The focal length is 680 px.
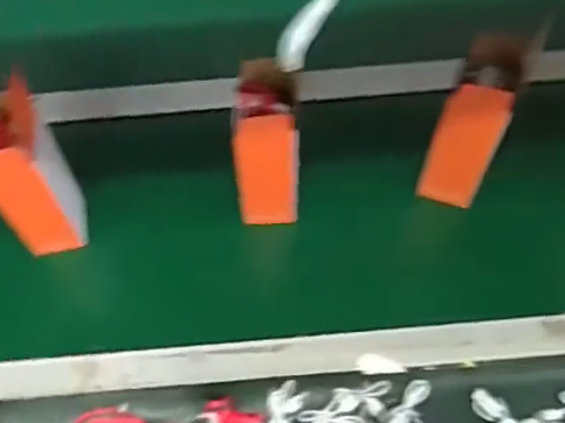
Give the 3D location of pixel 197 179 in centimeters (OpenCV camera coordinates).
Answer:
(-11.3, -4.3, 89.9)

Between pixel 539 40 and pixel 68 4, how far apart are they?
2.772 ft

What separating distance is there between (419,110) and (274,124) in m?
0.276

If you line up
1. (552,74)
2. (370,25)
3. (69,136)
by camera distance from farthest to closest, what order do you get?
1. (370,25)
2. (69,136)
3. (552,74)

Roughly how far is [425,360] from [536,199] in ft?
0.919

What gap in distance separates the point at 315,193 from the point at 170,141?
0.201 m

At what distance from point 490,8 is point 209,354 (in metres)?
0.933

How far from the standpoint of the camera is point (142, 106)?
0.867 m

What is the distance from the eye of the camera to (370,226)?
0.856 m

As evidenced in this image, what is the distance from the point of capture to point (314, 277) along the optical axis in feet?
2.873

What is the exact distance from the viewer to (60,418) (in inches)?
27.68

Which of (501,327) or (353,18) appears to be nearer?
(501,327)

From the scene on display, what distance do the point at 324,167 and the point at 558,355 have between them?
1.118 ft

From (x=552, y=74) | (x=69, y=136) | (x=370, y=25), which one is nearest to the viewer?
(x=552, y=74)

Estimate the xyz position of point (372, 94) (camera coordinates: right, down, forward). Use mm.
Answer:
(108, -141, 827)

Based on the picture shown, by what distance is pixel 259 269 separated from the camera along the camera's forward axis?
89.3 cm

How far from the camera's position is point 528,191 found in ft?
2.776

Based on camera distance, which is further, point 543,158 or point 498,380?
point 543,158

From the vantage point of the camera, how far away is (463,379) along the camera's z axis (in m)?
0.693

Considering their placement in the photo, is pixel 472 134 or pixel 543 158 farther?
pixel 543 158

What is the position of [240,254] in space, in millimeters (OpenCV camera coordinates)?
(-56, 57, 904)

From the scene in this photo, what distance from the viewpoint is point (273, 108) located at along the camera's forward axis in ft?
2.048

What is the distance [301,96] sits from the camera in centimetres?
84.1
